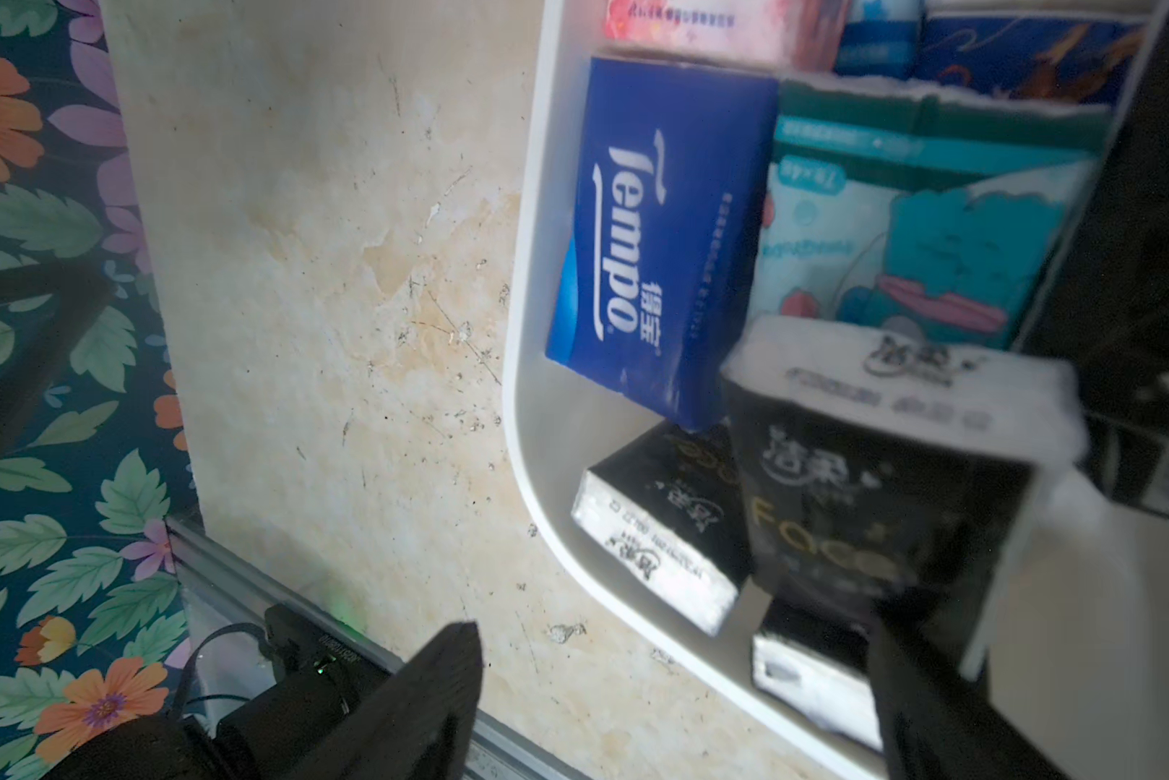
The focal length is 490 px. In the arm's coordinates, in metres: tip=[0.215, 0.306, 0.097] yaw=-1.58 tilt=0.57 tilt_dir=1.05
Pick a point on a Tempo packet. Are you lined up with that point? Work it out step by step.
Tempo packet: pixel (657, 234)
Where the gripper would land: (705, 588)
Offset right in the image ≈ -0.015 m
Offset up in the image ≈ 0.076 m
Image right, in the arm's axes = (cos(yaw), sin(yaw)) = (cos(-1.58), sin(-1.58)) = (-0.009, -1.000)
Image up, in the arm's axes = (-sin(yaw), cos(yaw)) = (1.000, -0.009)
Move = offset right × image right + offset up × image up = -0.015 × (-0.009, -1.000) + 0.076 × (1.000, -0.009) = (0.076, 0.014) m
Target = tip + move = (0.215, 0.306) + (0.076, 0.014) = (0.291, 0.320) m
Length of the move = √(0.076² + 0.014²) = 0.077 m
Lined up (within 0.02 m)? 0.077 ≥ 0.02, so no
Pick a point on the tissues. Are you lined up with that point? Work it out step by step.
Tissues: pixel (921, 249)
Where the gripper would land: (705, 588)
Offset right in the image ≈ 0.038 m
Offset up in the image ≈ 0.071 m
Image right, in the arm's axes = (cos(yaw), sin(yaw)) = (cos(-1.58), sin(-1.58)) = (-0.009, -1.000)
Image up, in the arm's axes = (-sin(yaw), cos(yaw)) = (1.000, -0.009)
Move = offset right × image right + offset up × image up = 0.038 × (-0.009, -1.000) + 0.071 × (1.000, -0.009) = (0.071, -0.039) m
Target = tip + move = (0.215, 0.306) + (0.071, -0.039) = (0.286, 0.267) m
Length of the move = √(0.071² + (-0.039)²) = 0.081 m
Lined up (within 0.02 m)? 0.081 ≥ 0.02, so no
